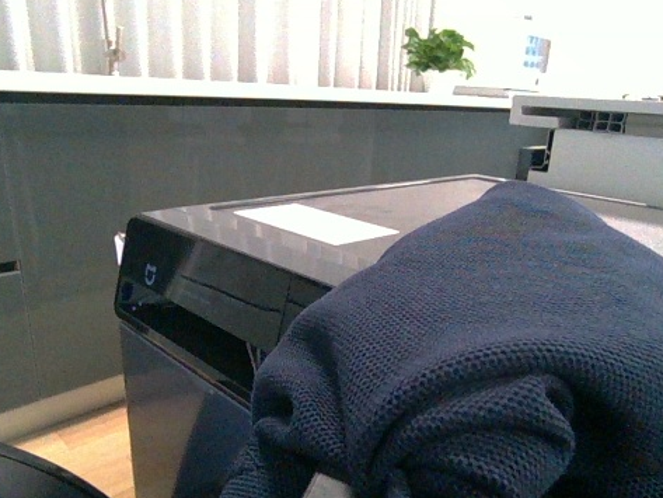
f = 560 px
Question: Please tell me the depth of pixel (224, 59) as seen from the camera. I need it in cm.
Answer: The depth is 207.6 centimeters.

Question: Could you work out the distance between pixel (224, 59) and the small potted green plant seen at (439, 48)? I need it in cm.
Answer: Roughly 90.3 centimeters.

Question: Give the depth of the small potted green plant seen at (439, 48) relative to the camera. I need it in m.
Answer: The small potted green plant seen at (439, 48) sits about 2.377 meters away.

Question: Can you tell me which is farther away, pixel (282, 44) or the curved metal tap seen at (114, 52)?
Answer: Pixel (282, 44) is the more distant one.

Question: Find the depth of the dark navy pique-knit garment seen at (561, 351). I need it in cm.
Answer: 7.1 centimeters, roughly.

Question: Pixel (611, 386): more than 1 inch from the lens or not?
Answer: yes

